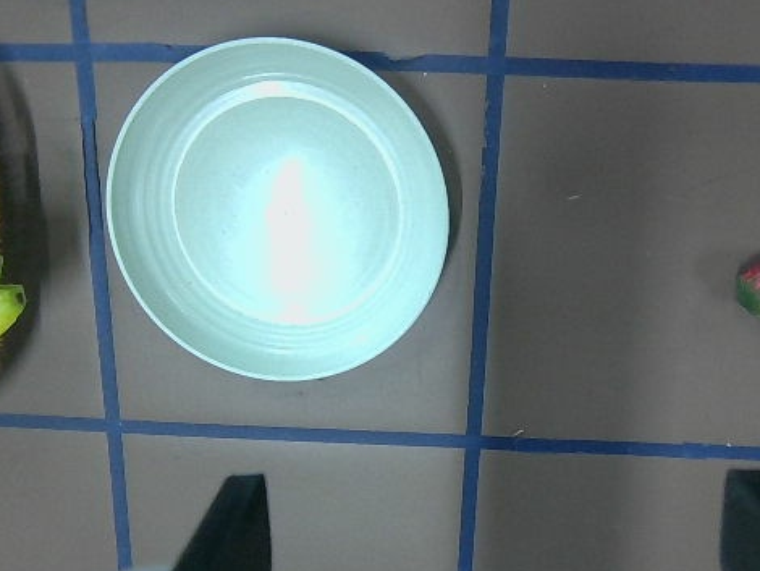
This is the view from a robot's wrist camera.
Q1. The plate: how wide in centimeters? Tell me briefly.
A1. Just about 19.4 cm.

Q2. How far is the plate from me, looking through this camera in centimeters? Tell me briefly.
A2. Estimated at 44.8 cm.

